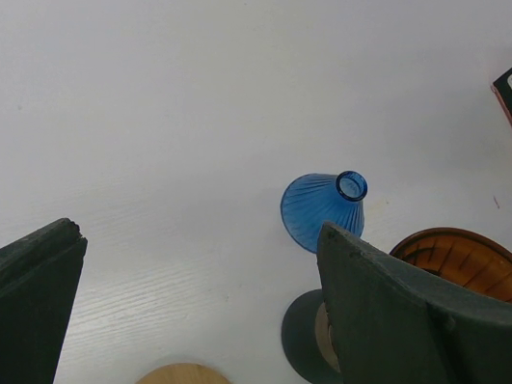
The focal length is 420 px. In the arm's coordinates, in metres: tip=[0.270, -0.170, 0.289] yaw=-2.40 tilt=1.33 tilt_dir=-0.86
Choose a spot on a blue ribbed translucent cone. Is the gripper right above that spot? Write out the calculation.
Blue ribbed translucent cone: at (323, 197)
Going straight down, the gripper lands at: (174, 321)
Offset right in the image ≈ 0.138 m
Offset up in the image ≈ 0.112 m
Image right, in the arm's axes = (cos(yaw), sin(yaw)) = (cos(-2.40), sin(-2.40)) = (-0.737, -0.675)
Image up, in the arm's axes = (-sin(yaw), cos(yaw)) = (0.675, -0.737)
Move = offset right · image right + offset up · image up = 0.138 · (-0.737, -0.675) + 0.112 · (0.675, -0.737) = (-0.026, -0.176) m
Goal = tip + move = (0.270, -0.170) + (-0.026, -0.176) = (0.244, -0.346) m
Length of the move = √((-0.026)² + (-0.176)²) = 0.178 m
Lined up (within 0.02 m)? 0.178 ≥ 0.02, so no
